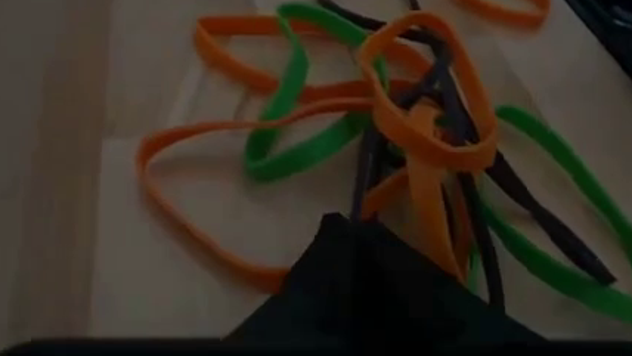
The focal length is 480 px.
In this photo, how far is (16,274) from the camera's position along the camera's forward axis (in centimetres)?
9.4

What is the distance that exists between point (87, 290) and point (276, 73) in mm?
81

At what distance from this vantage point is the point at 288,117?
132 mm

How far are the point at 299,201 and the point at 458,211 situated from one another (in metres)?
0.040

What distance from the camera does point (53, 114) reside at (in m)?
0.119

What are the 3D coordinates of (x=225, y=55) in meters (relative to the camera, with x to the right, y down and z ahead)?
(-0.027, -0.036, 0.140)

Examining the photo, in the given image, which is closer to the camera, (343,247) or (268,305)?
(268,305)

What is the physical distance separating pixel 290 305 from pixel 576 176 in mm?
111

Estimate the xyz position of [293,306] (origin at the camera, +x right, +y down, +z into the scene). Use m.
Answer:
(-0.003, 0.018, 0.067)

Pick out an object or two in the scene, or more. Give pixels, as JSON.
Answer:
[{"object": "rubber bands", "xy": [403, 145]}]

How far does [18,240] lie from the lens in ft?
0.322

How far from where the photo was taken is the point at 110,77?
13.0 centimetres

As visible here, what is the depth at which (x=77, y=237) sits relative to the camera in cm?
10.1

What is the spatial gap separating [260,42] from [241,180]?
5.5cm

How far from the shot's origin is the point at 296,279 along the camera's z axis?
0.248 feet

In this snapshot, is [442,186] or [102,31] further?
[102,31]

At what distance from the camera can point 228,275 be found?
0.104 metres

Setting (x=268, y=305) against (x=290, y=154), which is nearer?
(x=268, y=305)
